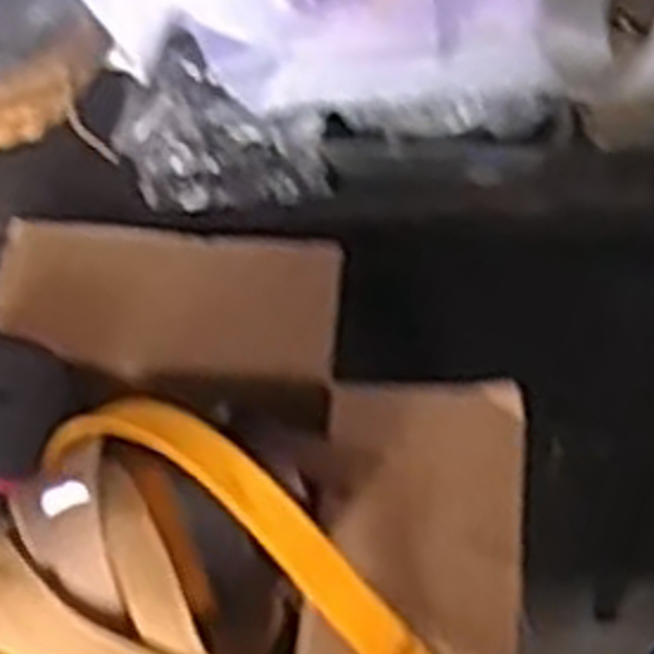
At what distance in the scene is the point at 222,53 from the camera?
0.849m

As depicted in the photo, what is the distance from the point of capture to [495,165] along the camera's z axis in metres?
0.986

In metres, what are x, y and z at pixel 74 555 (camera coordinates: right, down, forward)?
(-0.123, 0.110, 0.768)

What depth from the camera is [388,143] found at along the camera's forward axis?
0.971 meters

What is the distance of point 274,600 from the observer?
0.840 m

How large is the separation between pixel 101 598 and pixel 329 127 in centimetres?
33.4

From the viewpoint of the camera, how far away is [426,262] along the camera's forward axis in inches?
48.36

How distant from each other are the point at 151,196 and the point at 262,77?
0.170 m

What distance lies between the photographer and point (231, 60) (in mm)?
850

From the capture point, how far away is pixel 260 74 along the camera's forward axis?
34.03 inches

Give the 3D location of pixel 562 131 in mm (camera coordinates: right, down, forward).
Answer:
(151, -125, 984)

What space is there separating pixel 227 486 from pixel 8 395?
0.147 meters

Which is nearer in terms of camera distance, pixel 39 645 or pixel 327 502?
pixel 39 645

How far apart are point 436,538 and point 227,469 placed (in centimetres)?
12.4

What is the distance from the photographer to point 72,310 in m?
0.961

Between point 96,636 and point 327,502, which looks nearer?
point 96,636

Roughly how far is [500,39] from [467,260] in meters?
0.404

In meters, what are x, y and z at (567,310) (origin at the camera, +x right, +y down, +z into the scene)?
(0.189, -0.014, 1.219)

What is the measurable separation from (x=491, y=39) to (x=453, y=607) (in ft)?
0.995

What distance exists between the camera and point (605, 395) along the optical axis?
48.84 inches
